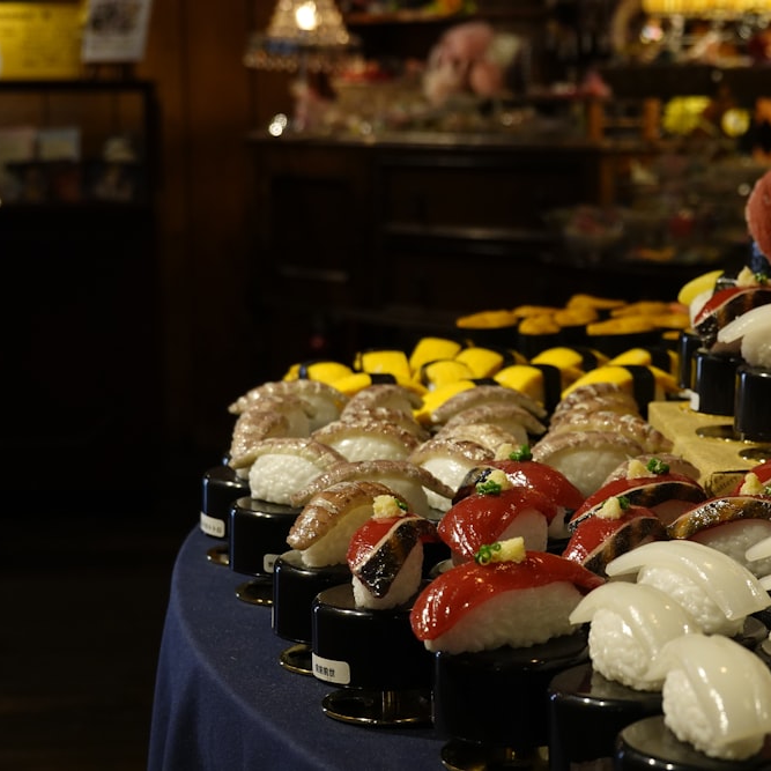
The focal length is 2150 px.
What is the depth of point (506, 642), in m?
0.802
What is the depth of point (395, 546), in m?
0.854
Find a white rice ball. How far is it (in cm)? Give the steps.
Position in the image: (512, 620)
Opposite edges: (425, 646), (580, 599)
Size in pixels = sqrt((580 - 425)^2 + (646 - 599)^2) = 162 px
Actual size ≈ 6.0 cm
Distance from the camera = focal length * actual size / size in pixels = 2150 * 6.0 / 162 = 79.6 cm
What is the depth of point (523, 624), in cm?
80.1
